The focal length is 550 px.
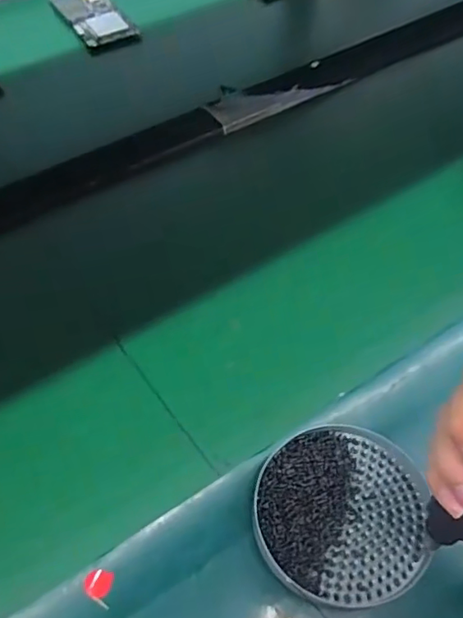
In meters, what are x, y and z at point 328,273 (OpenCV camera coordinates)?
(0.090, -0.029, 0.524)

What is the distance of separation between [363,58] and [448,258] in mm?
295

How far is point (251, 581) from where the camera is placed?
1.058 ft

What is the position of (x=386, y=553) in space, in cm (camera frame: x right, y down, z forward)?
(9.7, 15.4, 32.6)

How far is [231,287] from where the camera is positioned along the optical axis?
1.680 ft

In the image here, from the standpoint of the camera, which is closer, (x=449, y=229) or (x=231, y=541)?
(x=231, y=541)

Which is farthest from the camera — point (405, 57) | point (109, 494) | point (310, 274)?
point (405, 57)

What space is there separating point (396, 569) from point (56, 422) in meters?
0.261

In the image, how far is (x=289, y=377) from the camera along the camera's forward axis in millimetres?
457

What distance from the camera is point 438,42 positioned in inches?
28.55

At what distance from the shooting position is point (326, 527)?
12.93 inches

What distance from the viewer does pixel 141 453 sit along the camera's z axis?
38.7cm

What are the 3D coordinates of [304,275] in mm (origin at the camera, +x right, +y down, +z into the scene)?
(68, -27, 524)

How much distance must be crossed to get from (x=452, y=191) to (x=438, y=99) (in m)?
0.223

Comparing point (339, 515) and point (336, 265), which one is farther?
point (336, 265)

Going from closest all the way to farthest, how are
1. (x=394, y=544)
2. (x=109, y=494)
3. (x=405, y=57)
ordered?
(x=394, y=544) < (x=109, y=494) < (x=405, y=57)

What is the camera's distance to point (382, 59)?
27.90 inches

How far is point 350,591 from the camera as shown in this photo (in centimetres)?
31.2

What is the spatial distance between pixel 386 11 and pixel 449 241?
0.895 meters

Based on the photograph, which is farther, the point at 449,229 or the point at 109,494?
the point at 449,229

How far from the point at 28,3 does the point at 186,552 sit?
2.171 feet

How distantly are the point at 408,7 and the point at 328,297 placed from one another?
1003 millimetres

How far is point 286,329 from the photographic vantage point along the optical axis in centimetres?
48.6
